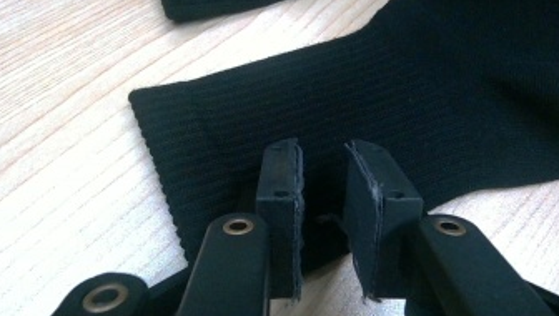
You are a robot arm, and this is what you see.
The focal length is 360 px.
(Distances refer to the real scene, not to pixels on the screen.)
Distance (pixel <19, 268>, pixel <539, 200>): 160 millimeters
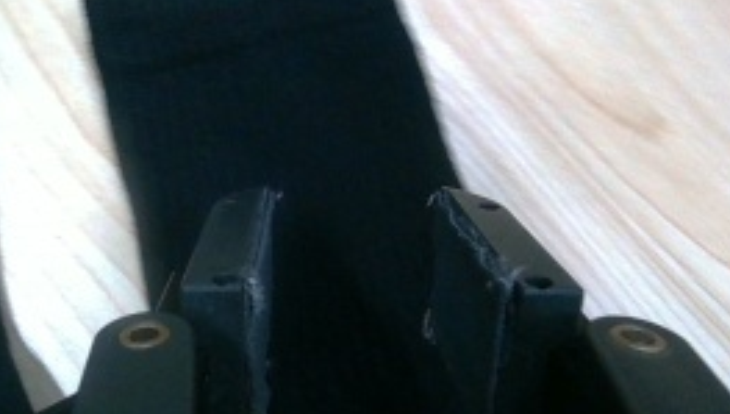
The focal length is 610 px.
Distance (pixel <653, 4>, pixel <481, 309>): 126 millimeters
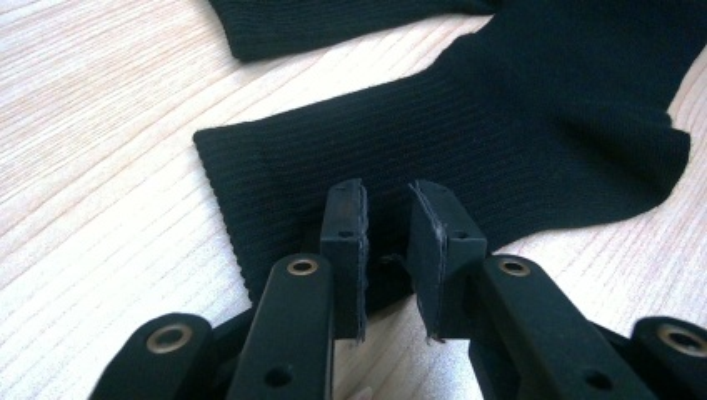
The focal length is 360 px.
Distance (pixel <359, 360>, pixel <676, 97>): 167 millimeters
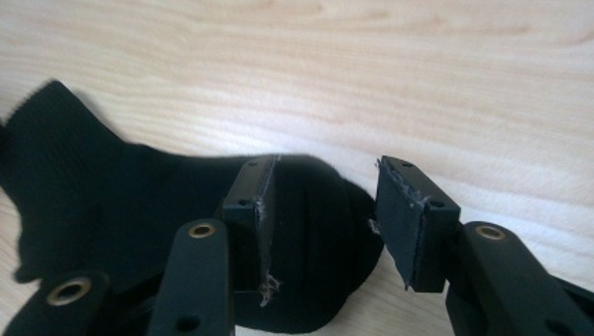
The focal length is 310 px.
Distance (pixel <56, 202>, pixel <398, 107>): 217 millimeters
